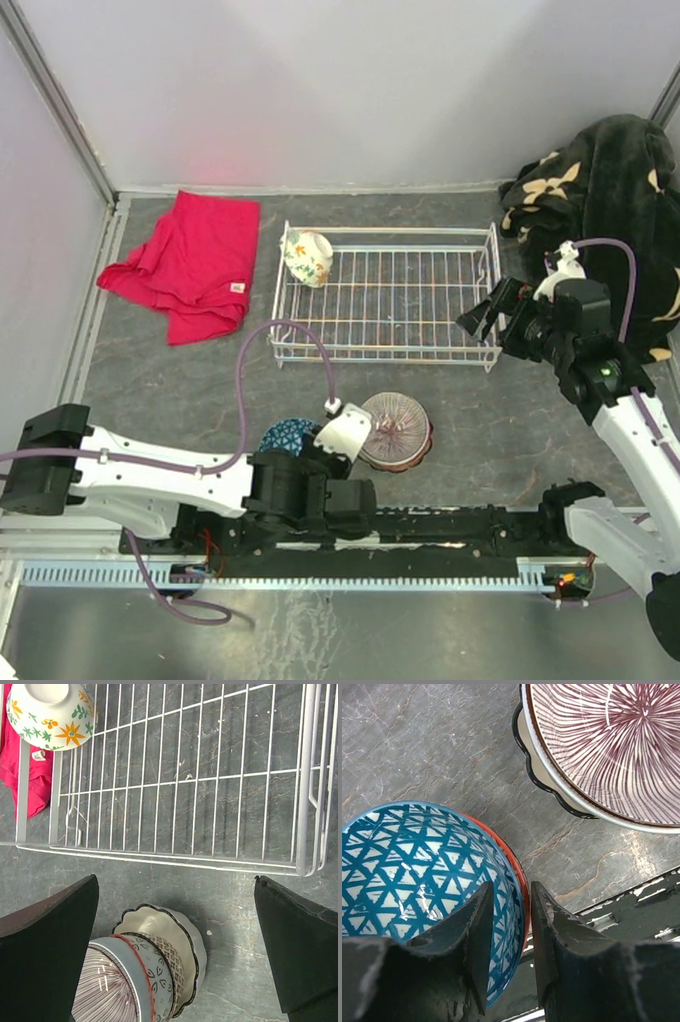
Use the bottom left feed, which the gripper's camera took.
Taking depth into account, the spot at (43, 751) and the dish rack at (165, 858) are 33.1 cm apart.
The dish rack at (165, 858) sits 38.4 cm from the camera.
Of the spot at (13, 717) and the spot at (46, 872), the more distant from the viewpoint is the spot at (46, 872).
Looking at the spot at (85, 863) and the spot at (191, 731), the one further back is the spot at (85, 863).
